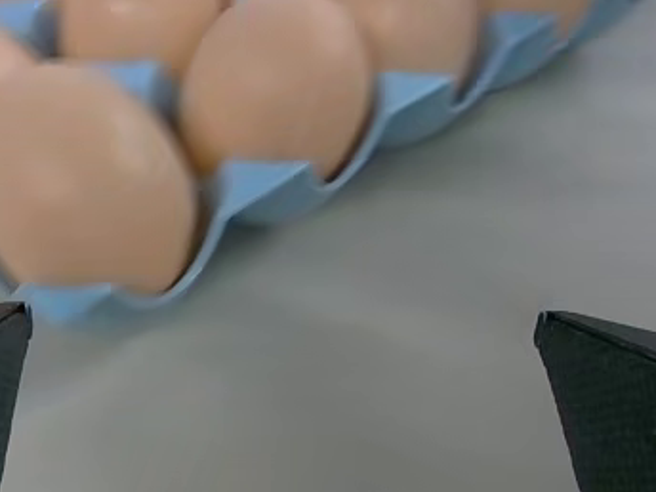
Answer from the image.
The surface at x=622, y=380 sits 0.086m from the camera.
Of the surface at x=31, y=168 and the surface at x=250, y=199, nearest the camera position is the surface at x=31, y=168.
The surface at x=180, y=178 is at a depth of 0.148m.
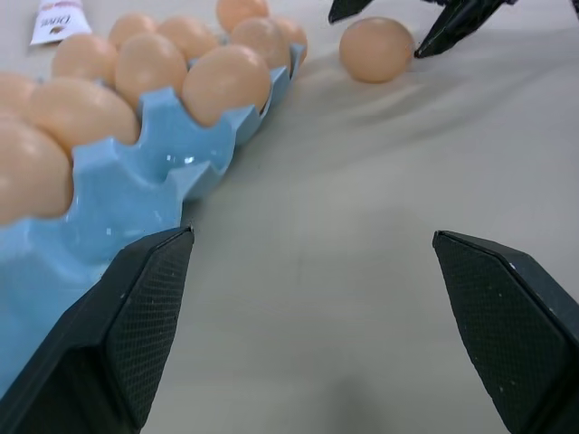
The surface at x=425, y=96 sits 0.236m from the camera.
Of the surface at x=535, y=306 and the surface at x=215, y=146, nearest the camera position is the surface at x=535, y=306.
The surface at x=169, y=239 is at a depth of 0.084m.
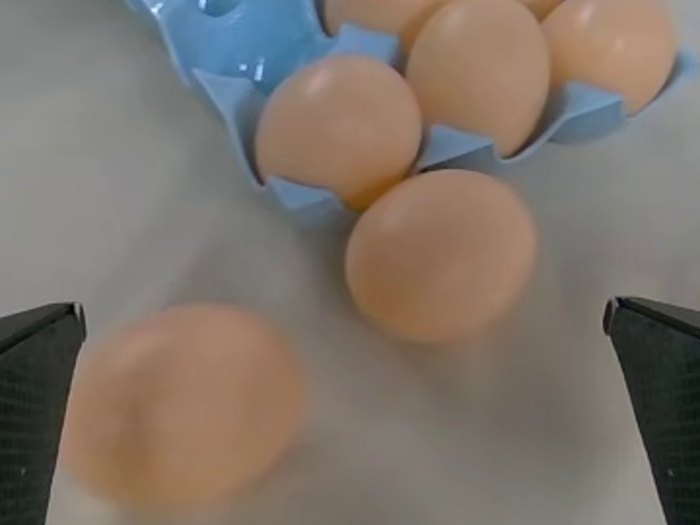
The surface at x=452, y=34 sits 0.194m from the camera.
Of the surface at x=249, y=349 and the surface at x=275, y=22, nearest the camera position is the surface at x=249, y=349.
The surface at x=376, y=296 is at a depth of 0.158m.
